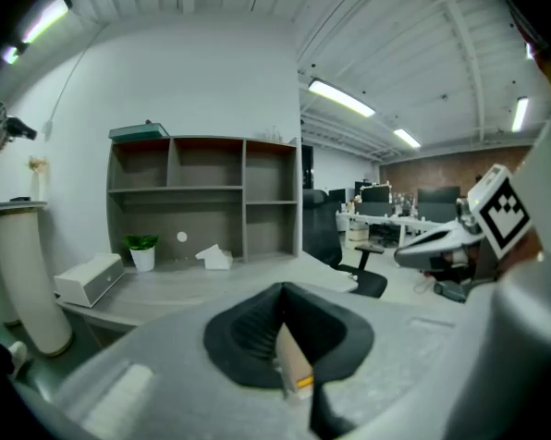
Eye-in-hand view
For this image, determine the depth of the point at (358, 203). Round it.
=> 94 in, roughly.
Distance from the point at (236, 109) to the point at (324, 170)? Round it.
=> I'd say 134 in.
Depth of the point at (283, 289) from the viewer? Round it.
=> About 4 in.
